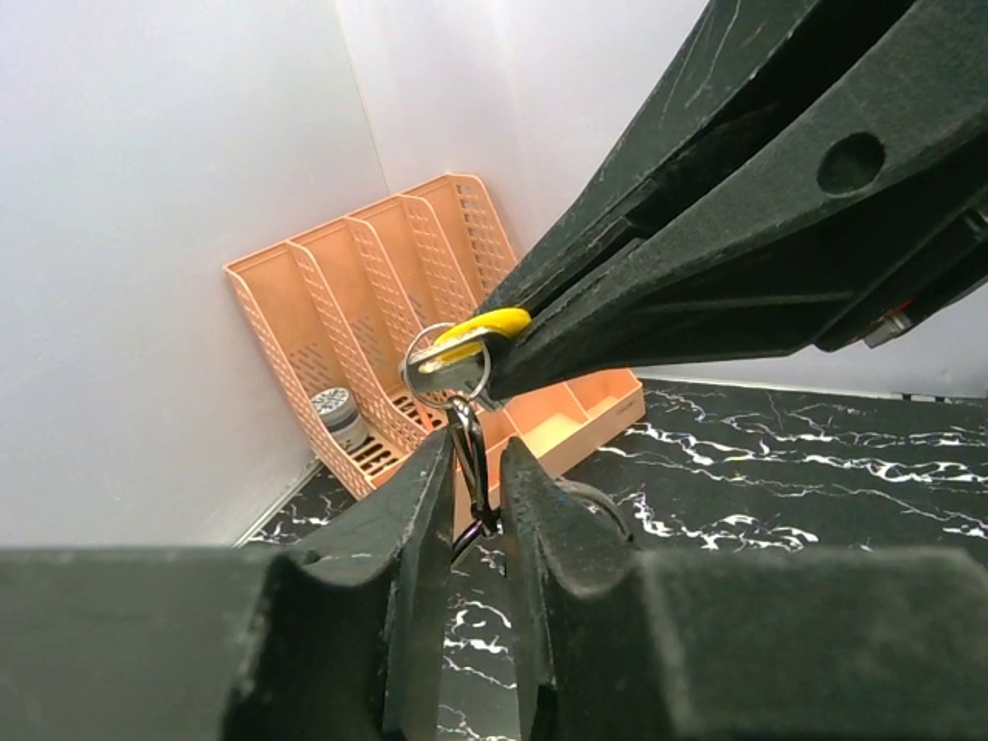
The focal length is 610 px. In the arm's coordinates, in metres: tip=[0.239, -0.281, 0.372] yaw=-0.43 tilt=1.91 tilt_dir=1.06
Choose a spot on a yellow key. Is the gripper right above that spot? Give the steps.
Yellow key: pixel (487, 323)
Spot straight below the gripper: (475, 451)
Offset right in the picture ≈ 0.010 m
Offset up in the picture ≈ -0.005 m, ignoring height (the point only appears above the landing spot because of the viewpoint)
Picture right, in the arm's axes = (cos(yaw), sin(yaw)) = (cos(-0.43), sin(-0.43)) = (0.909, -0.417)
Picture up, in the arm's axes = (-sin(yaw), cos(yaw)) = (0.417, 0.909)
Move = offset right · picture right + offset up · picture up = 0.010 · (0.909, -0.417) + (-0.005) · (0.417, 0.909) = (0.007, -0.009) m
Target = tip + move = (0.239, -0.281) + (0.007, -0.009) = (0.246, -0.290) m
Distance to move = √(0.007² + (-0.009)²) = 0.011 m
Lined up (within 0.02 m)? 0.011 < 0.02, so yes
